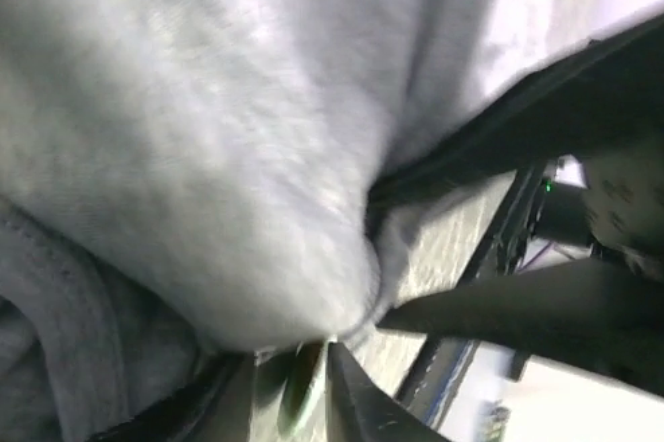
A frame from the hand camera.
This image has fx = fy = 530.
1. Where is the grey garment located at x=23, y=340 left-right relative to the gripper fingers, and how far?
4.5 centimeters left
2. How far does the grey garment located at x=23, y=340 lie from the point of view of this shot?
9.4 centimeters
